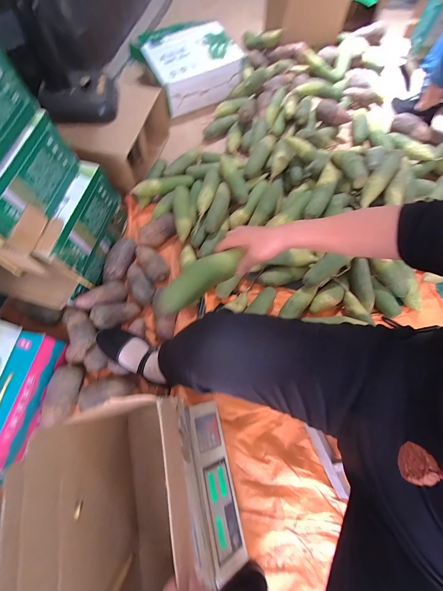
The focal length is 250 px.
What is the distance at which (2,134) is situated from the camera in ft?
1.477

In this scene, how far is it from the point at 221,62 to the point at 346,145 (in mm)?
632

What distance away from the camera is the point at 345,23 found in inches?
52.16

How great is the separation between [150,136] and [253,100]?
1.618 ft

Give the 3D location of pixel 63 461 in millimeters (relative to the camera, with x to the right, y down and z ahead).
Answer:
(-208, 218, 327)

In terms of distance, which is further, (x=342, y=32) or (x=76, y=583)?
(x=342, y=32)

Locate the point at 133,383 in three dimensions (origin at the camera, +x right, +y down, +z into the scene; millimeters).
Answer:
(-241, 241, 683)

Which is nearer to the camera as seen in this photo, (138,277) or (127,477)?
(127,477)

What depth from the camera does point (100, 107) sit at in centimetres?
81.1

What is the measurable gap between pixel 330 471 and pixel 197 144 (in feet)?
4.216

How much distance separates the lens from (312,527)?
0.598 meters

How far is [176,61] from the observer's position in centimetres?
103.3

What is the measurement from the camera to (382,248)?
14.39 inches

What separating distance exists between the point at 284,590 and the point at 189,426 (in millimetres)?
414

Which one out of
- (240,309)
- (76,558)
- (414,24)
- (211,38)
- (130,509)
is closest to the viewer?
(76,558)

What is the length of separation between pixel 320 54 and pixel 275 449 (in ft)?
5.508

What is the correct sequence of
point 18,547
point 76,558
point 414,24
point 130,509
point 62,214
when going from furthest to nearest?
point 414,24 > point 62,214 > point 130,509 > point 76,558 > point 18,547

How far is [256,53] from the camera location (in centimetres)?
120.0

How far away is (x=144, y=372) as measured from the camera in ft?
1.994

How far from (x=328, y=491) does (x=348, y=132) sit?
1319 millimetres

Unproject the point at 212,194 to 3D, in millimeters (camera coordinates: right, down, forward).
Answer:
(-32, -348, 858)

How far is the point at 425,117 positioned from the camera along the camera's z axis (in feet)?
3.388

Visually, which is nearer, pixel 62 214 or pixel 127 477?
pixel 127 477
